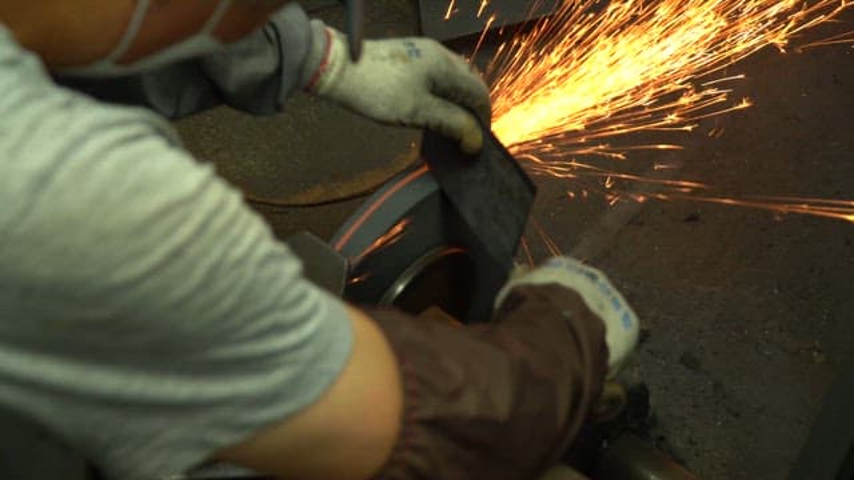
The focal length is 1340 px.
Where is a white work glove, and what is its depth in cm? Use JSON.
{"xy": [402, 84], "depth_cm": 111.6}
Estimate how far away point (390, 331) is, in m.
0.890
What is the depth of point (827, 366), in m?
1.481
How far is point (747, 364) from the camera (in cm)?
148.1
